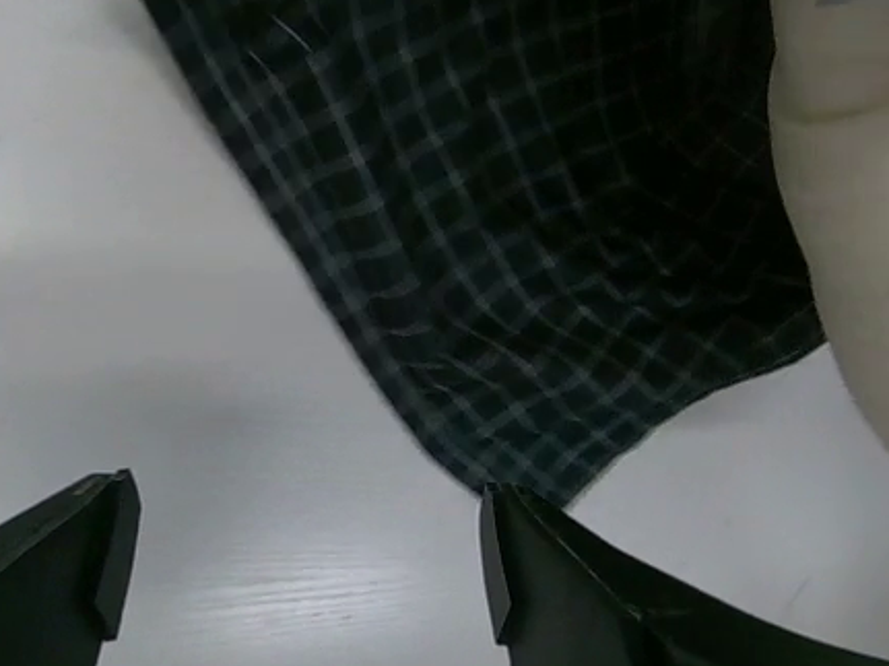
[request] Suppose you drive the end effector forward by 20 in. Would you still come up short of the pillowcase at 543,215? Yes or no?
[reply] no
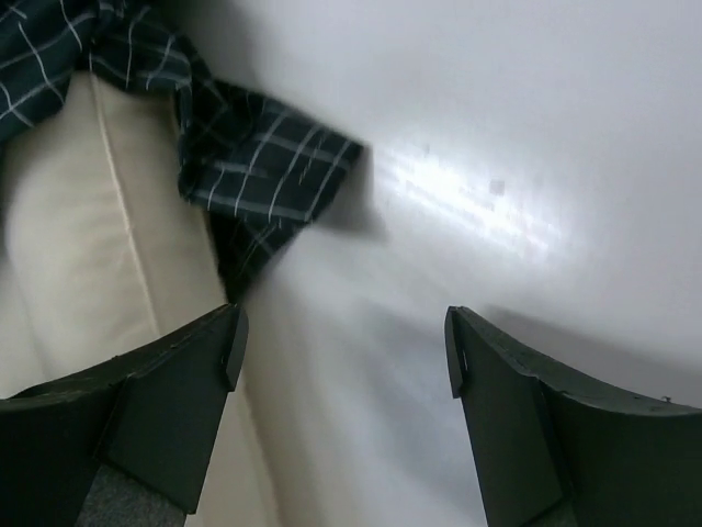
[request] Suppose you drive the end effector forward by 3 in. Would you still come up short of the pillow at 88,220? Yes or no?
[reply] no
